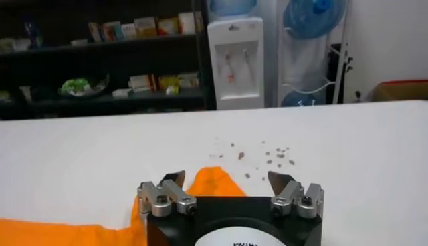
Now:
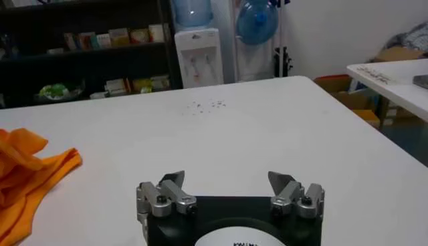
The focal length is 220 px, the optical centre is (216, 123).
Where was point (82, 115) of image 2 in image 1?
[55, 151]
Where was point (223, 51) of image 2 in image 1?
[265, 46]
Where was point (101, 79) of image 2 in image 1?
[126, 74]
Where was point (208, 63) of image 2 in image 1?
[247, 62]
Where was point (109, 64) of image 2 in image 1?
[134, 58]
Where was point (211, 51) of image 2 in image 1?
[251, 46]
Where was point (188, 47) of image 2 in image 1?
[224, 40]
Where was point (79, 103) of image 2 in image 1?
[64, 124]
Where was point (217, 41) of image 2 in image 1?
[260, 35]
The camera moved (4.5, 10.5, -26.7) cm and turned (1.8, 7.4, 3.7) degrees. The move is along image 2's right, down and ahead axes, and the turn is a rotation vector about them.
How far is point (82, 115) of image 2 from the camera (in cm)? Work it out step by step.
In image 1: (55, 151)
Lens distortion: small
With the camera's turn undone = (55, 151) rotated by (-1.8, -7.4, -3.7) degrees = (8, 174)
Shift in x = 8 - 82 = -74 px
Pixels from centre = 8 - 216 = -208 px
Depth = (focal length × move right - pixels from centre × move ahead) / shift = (220 × 4.5 - (-208) × (-26.7)) / (-74) = (990 - 5553.6) / (-74) = -4563.6 / (-74) = 61.7 cm
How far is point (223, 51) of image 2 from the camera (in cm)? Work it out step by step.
In image 1: (265, 46)
Lens distortion: small
With the camera's turn undone = (265, 46) rotated by (-1.8, -7.4, -3.7) degrees = (231, 53)
Shift in x = 231 - 223 = 8 px, too small to triangulate
Depth by eye ≈ 183.4 cm
